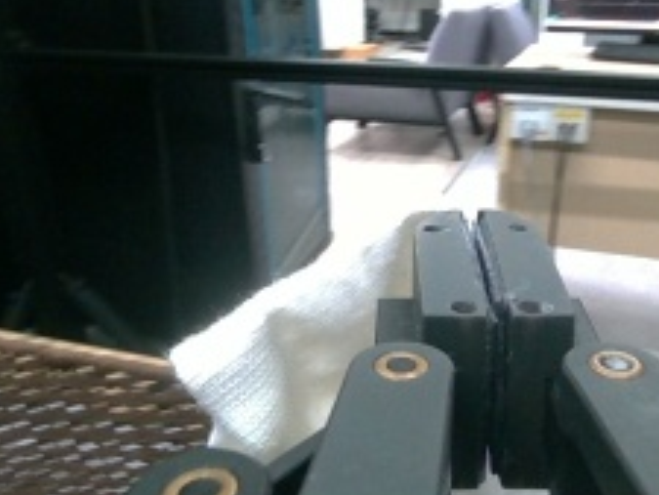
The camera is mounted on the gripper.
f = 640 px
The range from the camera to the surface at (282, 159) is 178.0 cm.
